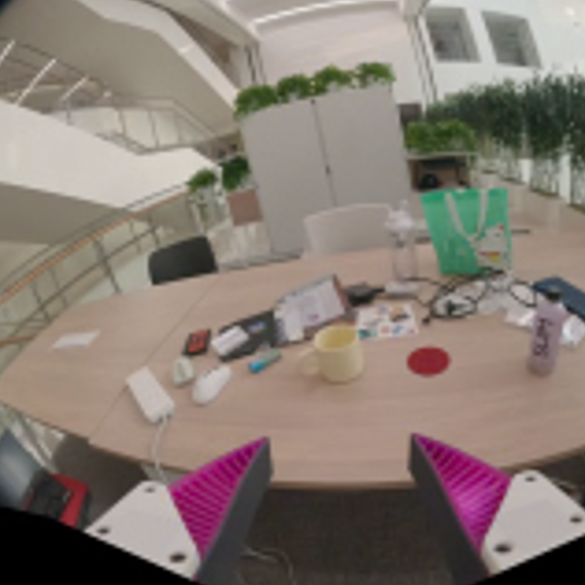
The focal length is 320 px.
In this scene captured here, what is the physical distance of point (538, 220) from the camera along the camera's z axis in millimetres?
2904

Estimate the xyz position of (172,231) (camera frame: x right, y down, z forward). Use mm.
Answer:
(-2137, -1086, 5357)

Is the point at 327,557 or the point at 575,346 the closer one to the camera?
the point at 575,346

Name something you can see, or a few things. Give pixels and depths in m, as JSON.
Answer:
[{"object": "table", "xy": [479, 416], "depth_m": 0.451}, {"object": "dark chair", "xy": [183, 261], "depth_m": 1.950}, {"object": "yellow cup", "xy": [342, 353], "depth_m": 0.608}, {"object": "red disc", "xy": [431, 360], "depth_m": 0.618}, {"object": "green-teal container", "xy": [468, 238], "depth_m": 0.848}]

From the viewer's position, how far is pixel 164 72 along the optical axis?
4518mm

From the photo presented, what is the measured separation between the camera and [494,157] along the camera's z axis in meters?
3.85

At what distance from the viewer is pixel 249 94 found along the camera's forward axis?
3.00 metres

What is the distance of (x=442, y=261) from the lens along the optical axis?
922 mm

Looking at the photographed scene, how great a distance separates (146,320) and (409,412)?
3.645 ft

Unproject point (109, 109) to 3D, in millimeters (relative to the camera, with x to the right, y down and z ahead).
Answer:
(-3056, -2950, 3842)

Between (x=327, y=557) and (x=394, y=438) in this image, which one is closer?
(x=394, y=438)

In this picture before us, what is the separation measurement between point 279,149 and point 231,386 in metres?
2.97

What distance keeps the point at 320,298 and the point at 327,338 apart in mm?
267

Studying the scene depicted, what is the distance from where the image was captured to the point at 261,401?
2.133 ft

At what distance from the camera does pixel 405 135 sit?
296.8cm

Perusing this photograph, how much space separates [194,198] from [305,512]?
11.500 feet

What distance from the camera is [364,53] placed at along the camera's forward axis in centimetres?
570.5

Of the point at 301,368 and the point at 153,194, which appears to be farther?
the point at 153,194
